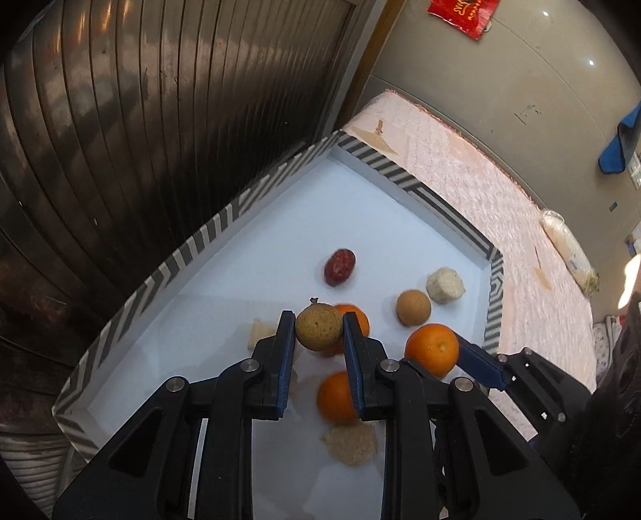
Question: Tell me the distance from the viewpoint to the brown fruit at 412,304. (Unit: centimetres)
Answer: roughly 16.4 cm

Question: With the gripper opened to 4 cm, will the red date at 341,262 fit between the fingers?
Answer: yes

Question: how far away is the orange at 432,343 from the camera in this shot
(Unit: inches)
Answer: roughly 4.8 in

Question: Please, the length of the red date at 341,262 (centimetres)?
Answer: roughly 2.9 cm

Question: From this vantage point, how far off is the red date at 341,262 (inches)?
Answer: roughly 6.7 in

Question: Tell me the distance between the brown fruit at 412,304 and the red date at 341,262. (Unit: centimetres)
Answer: roughly 5.9 cm

